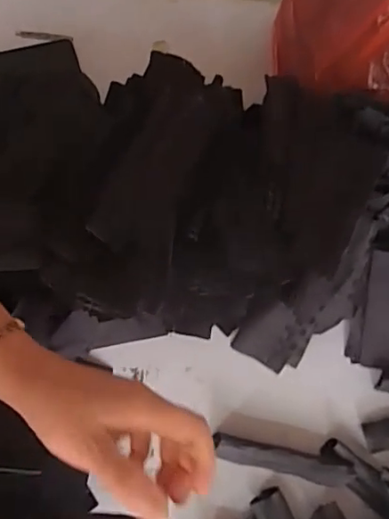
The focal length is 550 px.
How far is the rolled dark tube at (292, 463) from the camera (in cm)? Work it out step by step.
Edges: (215, 448), (354, 476)
Real span ≈ 15.5 cm
Span in pixels = √((354 − 215)² + (476 − 448)²) = 142 px
Depth = focal length × real span ÷ span in pixels = 550 × 15.5 ÷ 142 = 60.0 cm
